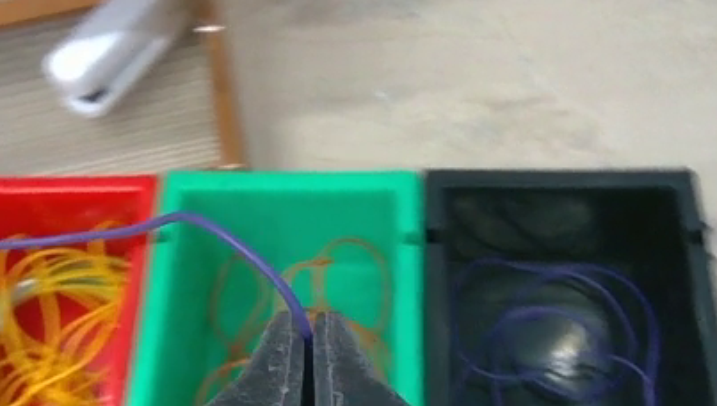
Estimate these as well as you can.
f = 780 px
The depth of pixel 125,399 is 31 cm.
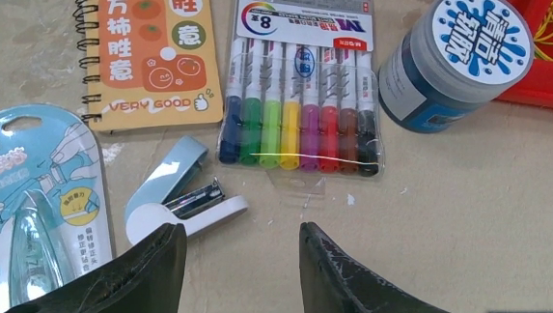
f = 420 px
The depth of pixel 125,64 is 25 cm.
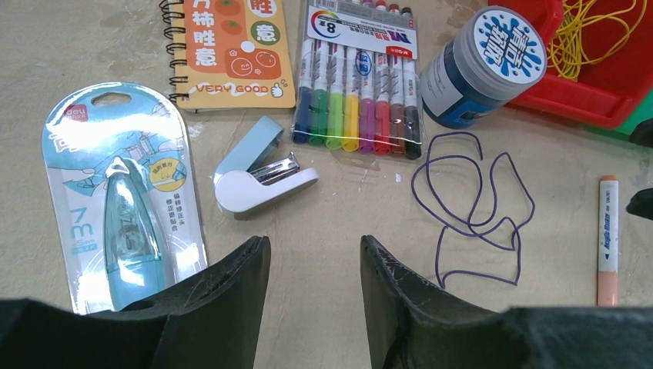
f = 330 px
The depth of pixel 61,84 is 21 cm.
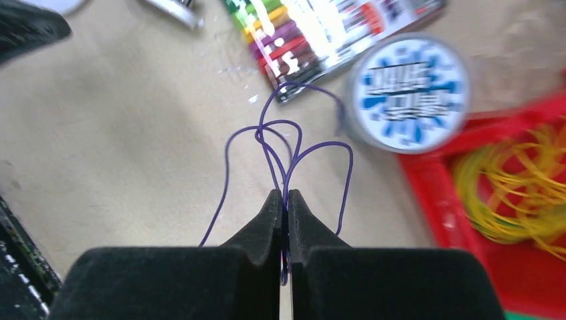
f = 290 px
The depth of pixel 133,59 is 23 cm.
